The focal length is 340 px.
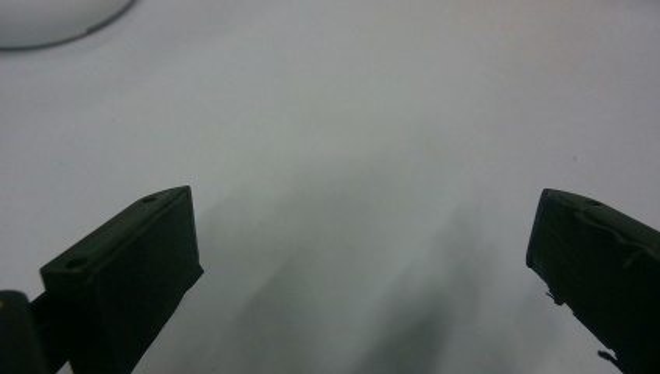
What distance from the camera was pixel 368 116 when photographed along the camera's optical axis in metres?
0.159

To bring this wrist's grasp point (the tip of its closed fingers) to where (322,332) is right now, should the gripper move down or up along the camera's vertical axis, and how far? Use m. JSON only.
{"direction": "down", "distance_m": 0.041}

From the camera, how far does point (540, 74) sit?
7.14 inches

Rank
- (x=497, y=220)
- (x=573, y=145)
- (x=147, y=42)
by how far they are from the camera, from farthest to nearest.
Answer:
1. (x=147, y=42)
2. (x=573, y=145)
3. (x=497, y=220)

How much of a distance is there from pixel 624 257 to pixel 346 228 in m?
0.082

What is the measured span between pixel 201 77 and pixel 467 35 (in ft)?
0.497

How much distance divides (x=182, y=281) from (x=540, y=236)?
9.1cm

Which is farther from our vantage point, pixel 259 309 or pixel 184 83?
pixel 184 83

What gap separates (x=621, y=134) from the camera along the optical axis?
0.161 m

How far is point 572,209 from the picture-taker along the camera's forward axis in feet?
0.245

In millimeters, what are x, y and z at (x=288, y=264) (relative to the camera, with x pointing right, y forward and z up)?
(-14, 120, -28)

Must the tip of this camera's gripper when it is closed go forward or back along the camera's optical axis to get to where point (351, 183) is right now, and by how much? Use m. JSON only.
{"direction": "forward", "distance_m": 0.027}

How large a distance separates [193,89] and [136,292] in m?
0.120

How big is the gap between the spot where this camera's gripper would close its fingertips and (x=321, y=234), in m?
0.023

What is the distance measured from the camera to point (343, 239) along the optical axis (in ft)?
0.415

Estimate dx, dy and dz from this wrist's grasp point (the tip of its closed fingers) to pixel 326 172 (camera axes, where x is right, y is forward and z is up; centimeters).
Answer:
(-1.2, 2.9, 1.3)

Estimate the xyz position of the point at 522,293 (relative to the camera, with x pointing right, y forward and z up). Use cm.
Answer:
(6.9, 11.9, -3.8)

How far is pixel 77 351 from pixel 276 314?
0.060 m

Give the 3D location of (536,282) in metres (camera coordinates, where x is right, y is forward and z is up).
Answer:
(0.076, 0.122, -0.035)

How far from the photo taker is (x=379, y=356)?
0.350ft

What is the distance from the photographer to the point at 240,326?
4.29 inches

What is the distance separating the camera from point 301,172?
141mm

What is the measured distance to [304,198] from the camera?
0.441ft

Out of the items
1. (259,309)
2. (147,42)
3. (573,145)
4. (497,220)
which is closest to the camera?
(259,309)

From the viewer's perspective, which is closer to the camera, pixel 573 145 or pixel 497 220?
pixel 497 220

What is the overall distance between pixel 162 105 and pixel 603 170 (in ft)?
0.665
